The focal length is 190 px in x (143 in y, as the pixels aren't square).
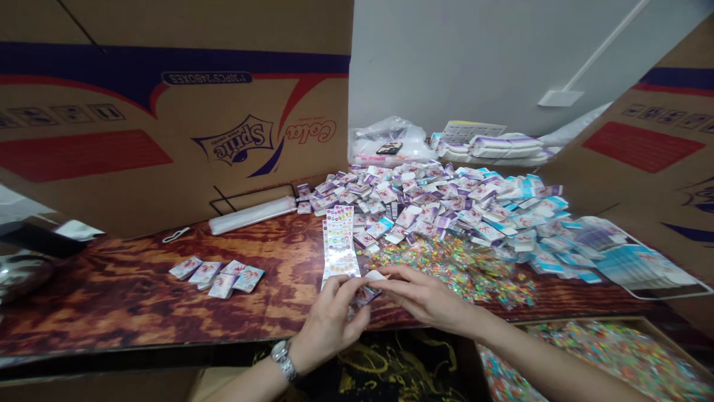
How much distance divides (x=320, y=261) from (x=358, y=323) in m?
0.26

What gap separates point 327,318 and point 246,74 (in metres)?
0.56

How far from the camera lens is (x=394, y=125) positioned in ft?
2.85

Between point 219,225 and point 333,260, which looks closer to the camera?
point 333,260

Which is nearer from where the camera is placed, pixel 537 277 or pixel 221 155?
pixel 221 155

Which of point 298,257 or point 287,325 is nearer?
point 287,325

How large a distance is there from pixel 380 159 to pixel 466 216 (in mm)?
384

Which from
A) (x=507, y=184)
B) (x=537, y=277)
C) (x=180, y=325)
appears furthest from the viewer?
(x=507, y=184)

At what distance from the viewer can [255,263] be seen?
1.535ft

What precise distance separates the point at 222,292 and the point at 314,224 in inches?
11.79

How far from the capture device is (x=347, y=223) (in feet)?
1.69

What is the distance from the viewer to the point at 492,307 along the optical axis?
41.7 centimetres

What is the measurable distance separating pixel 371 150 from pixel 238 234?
23.65 inches

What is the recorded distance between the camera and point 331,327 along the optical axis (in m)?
0.22

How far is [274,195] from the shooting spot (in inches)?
24.53

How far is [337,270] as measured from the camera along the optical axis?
401mm

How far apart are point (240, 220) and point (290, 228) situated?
0.15 m

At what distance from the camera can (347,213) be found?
54.2cm

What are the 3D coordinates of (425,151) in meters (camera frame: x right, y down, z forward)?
(0.257, -0.244, 0.710)

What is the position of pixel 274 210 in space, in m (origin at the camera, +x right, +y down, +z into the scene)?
(-0.261, 0.040, 0.578)

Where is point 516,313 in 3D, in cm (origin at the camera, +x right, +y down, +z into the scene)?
(34.7, 32.6, 41.1)

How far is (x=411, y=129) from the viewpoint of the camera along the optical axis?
35.82 inches

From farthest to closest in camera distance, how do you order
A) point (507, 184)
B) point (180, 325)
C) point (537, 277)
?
point (507, 184) > point (537, 277) > point (180, 325)
